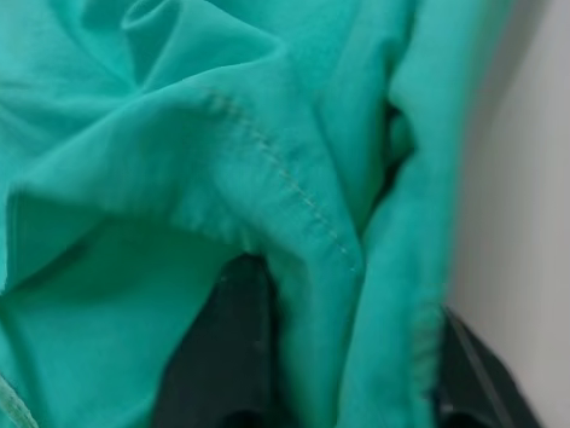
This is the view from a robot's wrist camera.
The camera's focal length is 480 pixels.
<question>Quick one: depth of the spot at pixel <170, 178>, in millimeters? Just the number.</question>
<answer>82</answer>
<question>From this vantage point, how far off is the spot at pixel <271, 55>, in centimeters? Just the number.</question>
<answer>8.3</answer>
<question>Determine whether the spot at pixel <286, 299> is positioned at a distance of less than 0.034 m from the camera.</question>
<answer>no</answer>
